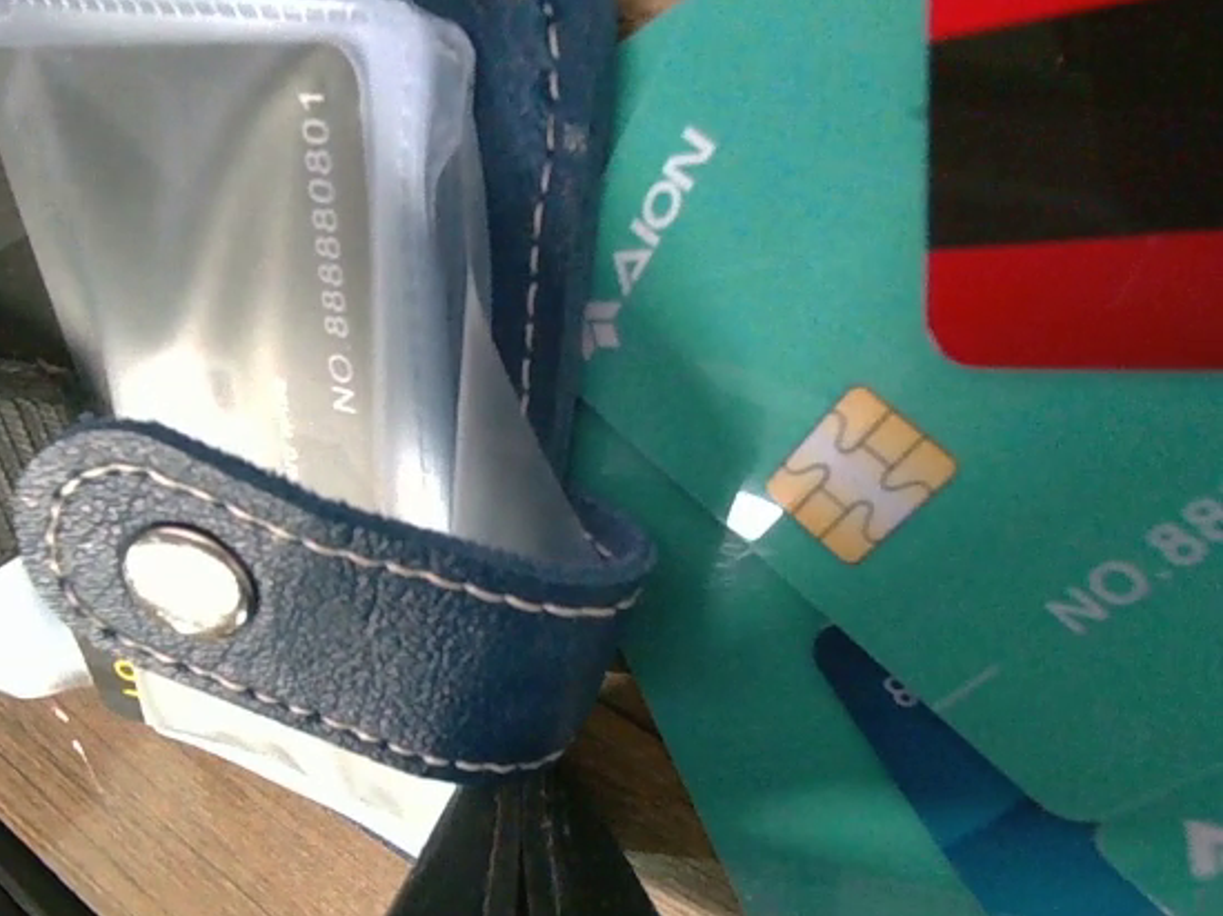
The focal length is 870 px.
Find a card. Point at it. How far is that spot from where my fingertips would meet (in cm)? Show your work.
Where the fingertips would meet: at (521, 815), depth: about 9.5 cm
Card: at (1003, 530), depth: about 5.5 cm
Ahead = object depth - fingertip depth = 5.5 - 9.5 = -4.0 cm
Right of the fingertips: about 3.0 cm
Down from the fingertips: about -3.3 cm
Distance = sqrt(ahead^2 + right^2 + down^2) = sqrt((-4.0)^2 + 3.0^2 + (-3.3)^2) = 6.0 cm
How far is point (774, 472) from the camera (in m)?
0.06
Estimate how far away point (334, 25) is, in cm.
6.3
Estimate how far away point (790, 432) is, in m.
0.06
